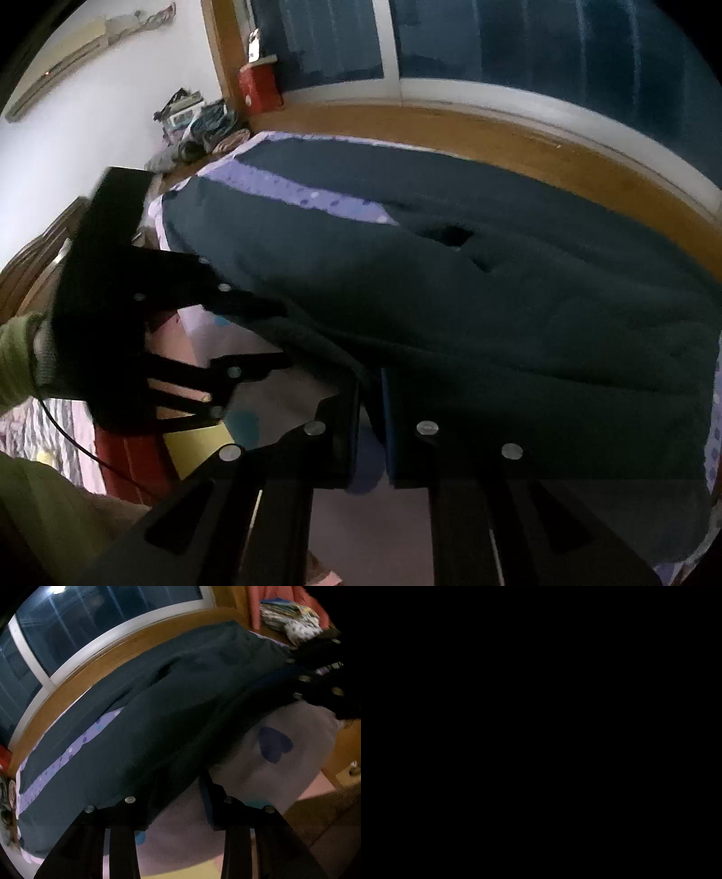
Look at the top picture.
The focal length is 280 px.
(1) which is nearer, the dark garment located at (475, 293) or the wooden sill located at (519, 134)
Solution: The dark garment
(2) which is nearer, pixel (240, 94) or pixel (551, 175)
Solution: Pixel (551, 175)
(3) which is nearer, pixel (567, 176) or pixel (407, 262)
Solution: Pixel (407, 262)
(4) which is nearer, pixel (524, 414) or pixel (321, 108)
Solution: Pixel (524, 414)
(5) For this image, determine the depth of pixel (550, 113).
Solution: About 294 millimetres
